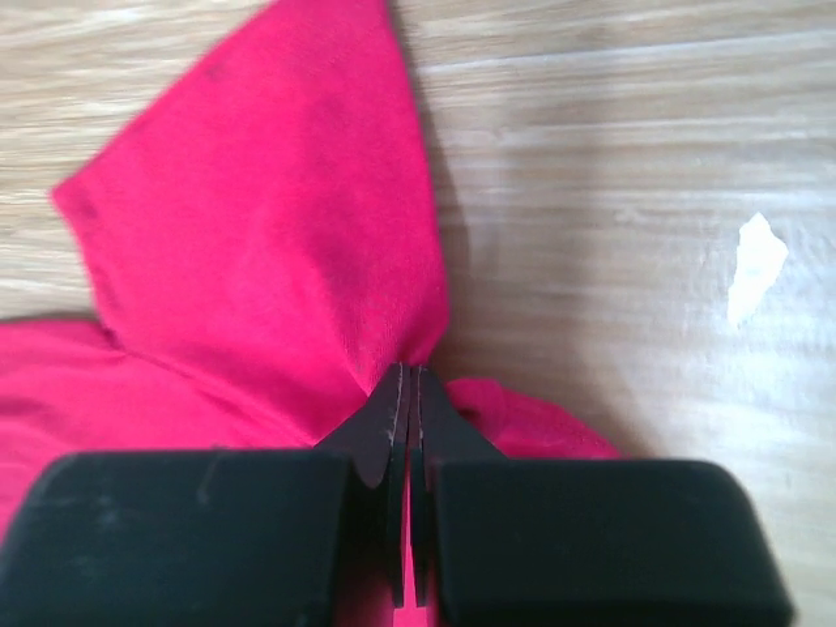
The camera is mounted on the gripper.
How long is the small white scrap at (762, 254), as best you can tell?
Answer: Roughly 25 mm.
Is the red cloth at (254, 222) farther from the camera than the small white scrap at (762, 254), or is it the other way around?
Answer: The red cloth.
